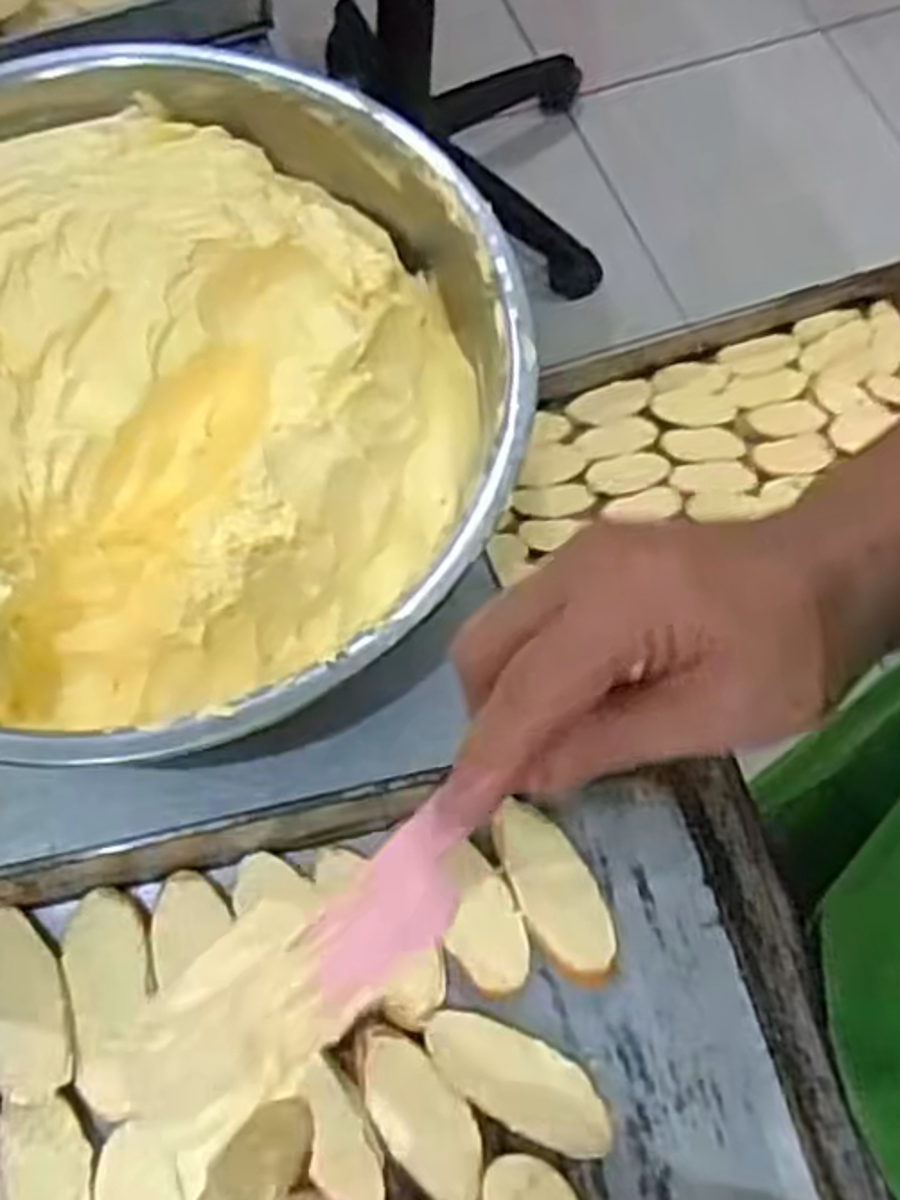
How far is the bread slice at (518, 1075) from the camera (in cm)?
49.3
